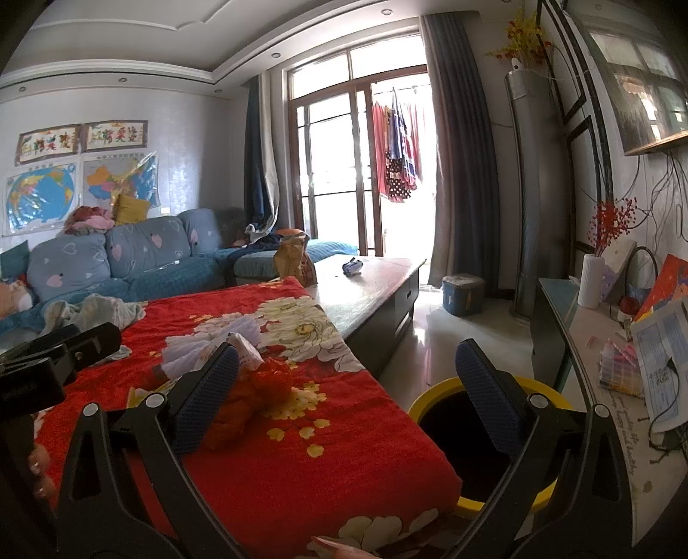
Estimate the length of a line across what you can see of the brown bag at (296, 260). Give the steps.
True size ≈ 17.1 cm
Opposite edges: (275, 265), (310, 258)
Size in pixels = sqrt((310 - 275)^2 + (265 - 258)^2) = 36 px
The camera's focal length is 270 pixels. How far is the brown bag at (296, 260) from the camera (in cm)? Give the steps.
Depth = focal length * true size / size in pixels = 270 * 17.1 / 36 = 128.2 cm
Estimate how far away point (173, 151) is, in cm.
254.4
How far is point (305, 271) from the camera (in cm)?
127.9
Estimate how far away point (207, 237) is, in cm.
277.9
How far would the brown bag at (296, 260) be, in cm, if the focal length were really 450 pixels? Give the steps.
Depth = focal length * true size / size in pixels = 450 * 17.1 / 36 = 213.8 cm
